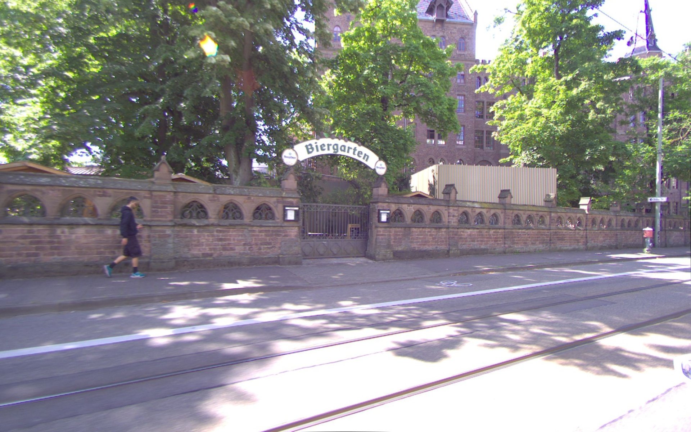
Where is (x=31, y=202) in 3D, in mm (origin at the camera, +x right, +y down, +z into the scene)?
(-7224, -362, 8077)

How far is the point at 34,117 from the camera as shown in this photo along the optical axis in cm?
1310

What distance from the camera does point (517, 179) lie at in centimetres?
2076

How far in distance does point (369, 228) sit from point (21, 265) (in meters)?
9.41

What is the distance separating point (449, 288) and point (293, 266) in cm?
448

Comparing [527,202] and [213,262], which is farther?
[527,202]

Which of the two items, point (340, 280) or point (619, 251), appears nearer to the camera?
point (340, 280)

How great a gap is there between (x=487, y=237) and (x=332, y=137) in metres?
8.54

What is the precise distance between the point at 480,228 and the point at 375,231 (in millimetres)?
5646

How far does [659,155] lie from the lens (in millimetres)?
28651

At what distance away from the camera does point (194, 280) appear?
8018 millimetres

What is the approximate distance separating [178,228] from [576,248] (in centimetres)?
1860

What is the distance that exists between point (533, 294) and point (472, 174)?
1410 cm

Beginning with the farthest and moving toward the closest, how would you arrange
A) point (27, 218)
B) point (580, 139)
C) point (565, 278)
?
point (580, 139)
point (565, 278)
point (27, 218)

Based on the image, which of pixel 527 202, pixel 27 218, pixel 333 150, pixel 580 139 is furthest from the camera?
pixel 580 139

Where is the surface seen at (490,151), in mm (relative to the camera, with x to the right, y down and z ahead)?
(17338, -7815, 43062)

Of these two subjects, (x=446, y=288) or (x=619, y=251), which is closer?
(x=446, y=288)

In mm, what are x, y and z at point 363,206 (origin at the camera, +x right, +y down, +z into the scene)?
(597, -462, 13710)

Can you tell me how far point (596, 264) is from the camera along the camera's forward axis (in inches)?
520

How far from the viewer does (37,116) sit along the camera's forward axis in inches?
518

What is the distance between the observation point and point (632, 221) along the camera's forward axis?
76.8ft

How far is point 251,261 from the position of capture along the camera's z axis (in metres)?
10.4

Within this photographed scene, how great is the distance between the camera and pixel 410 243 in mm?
13527
